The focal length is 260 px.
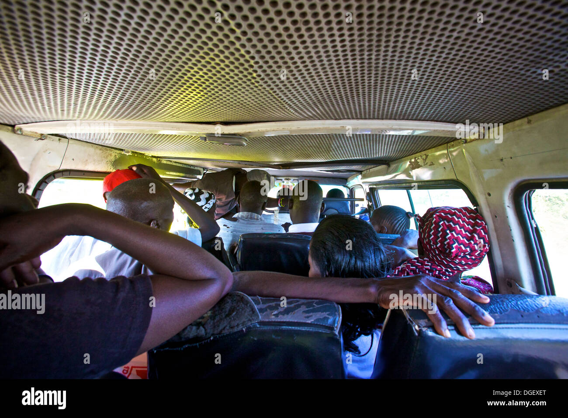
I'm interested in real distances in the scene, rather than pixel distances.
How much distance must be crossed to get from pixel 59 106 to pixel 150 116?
489mm

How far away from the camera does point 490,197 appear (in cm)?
188

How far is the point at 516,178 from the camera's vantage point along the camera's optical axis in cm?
166

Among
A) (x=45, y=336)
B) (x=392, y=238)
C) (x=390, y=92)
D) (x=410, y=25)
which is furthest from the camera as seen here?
(x=392, y=238)

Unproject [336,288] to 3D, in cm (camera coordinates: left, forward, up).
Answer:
(-23, 117, -35)

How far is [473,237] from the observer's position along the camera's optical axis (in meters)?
1.57

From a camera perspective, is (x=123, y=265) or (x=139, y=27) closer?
(x=139, y=27)

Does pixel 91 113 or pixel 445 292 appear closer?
pixel 445 292

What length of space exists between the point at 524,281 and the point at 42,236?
260 centimetres

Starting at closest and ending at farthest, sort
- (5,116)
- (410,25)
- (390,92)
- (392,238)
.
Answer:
1. (410,25)
2. (390,92)
3. (5,116)
4. (392,238)

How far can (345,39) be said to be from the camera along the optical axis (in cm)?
91

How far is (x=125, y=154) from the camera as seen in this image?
310 centimetres

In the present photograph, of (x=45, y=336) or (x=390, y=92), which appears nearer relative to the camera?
(x=45, y=336)

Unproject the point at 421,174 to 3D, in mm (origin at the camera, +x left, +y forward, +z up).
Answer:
(-1440, 2746, 363)

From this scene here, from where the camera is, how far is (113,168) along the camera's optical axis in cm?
297

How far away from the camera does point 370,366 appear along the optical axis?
4.75 feet

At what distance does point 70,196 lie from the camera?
273 centimetres

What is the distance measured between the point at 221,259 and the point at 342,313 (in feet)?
7.66

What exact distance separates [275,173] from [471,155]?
12.2ft

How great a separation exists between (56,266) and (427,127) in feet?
10.3

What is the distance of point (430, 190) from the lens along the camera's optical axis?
317cm

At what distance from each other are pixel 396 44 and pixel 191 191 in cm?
284

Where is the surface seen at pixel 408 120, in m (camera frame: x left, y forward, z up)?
(-0.84, 1.78, 0.60)
